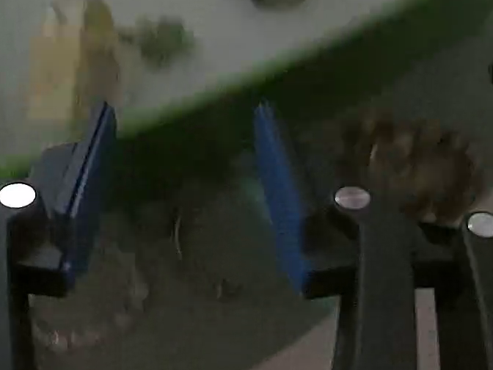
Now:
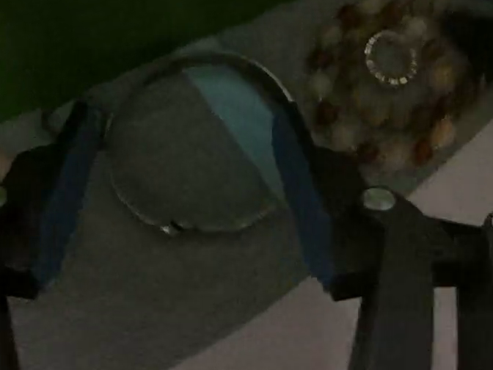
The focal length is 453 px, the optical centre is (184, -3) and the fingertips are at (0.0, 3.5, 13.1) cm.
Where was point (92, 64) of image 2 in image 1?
[166, 178]
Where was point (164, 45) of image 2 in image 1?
[218, 157]
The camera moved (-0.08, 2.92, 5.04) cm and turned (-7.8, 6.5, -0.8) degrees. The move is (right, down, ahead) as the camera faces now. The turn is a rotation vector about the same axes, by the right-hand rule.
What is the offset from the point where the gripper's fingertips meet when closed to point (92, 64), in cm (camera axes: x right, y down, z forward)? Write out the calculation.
Match in image 1: (166, 178)
Lens distortion: too large to triangulate
Depth: about 13.0 cm
Right of the camera = (x - centre x) * depth / focal length = (92 - 184) * 13.0 / 453 = -2.6 cm
Down from the camera = (y - centre y) * depth / focal length = (64 - (-3)) * 13.0 / 453 = 1.9 cm
From the fingertips = (right, down, depth) - fingertips = (-2.6, 1.9, 13.0) - (0.0, 3.5, 13.1) = (-2.6, -1.6, -0.1) cm
Between the fingers? maybe
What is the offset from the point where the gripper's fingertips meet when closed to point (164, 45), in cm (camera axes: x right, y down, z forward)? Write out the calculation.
Match in image 1: (218, 157)
Lens distortion: too large to triangulate
Depth: about 14.2 cm
Right of the camera = (x - centre x) * depth / focal length = (164 - 184) * 14.2 / 453 = -0.6 cm
Down from the camera = (y - centre y) * depth / focal length = (45 - (-3)) * 14.2 / 453 = 1.5 cm
From the fingertips = (right, down, depth) - fingertips = (-0.6, 1.5, 14.2) - (0.0, 3.5, 13.1) = (-0.6, -2.0, 1.1) cm
Between the fingers? no
